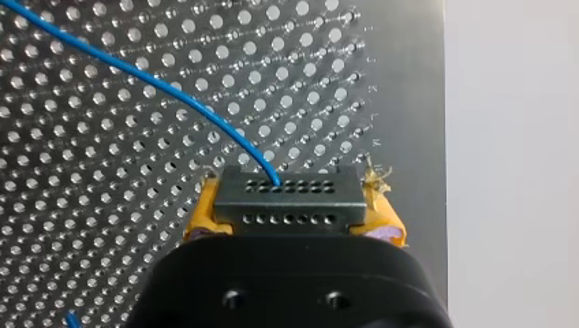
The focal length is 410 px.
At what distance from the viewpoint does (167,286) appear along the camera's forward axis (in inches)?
3.01

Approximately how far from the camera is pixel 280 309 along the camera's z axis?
71 mm

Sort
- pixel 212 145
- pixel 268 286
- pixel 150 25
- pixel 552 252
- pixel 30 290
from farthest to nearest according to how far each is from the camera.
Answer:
pixel 30 290
pixel 552 252
pixel 212 145
pixel 150 25
pixel 268 286

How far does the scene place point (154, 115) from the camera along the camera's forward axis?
1.028 ft

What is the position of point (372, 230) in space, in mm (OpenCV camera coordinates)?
(24, 18, 119)

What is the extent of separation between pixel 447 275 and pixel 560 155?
130mm

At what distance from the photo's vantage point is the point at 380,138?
12.09 inches

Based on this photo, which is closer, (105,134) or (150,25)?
(150,25)

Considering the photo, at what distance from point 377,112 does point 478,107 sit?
0.258 ft

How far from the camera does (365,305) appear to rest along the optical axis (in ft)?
0.235

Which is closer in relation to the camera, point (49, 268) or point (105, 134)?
point (105, 134)

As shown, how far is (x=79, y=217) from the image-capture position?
348mm

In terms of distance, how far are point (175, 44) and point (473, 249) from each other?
0.292m

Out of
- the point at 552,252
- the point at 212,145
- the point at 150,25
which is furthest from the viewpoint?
the point at 552,252

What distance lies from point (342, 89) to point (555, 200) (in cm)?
20.0

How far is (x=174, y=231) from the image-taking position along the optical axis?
0.346 metres

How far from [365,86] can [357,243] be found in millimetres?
224

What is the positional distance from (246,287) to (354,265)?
0.070 ft

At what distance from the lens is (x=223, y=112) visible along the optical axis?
1.009ft

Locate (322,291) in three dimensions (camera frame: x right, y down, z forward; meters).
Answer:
(0.006, 0.022, 0.074)

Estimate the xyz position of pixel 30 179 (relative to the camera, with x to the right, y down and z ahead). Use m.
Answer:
(-0.213, 0.009, 0.340)

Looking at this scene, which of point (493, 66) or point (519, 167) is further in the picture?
point (519, 167)

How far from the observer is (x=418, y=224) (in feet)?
1.084
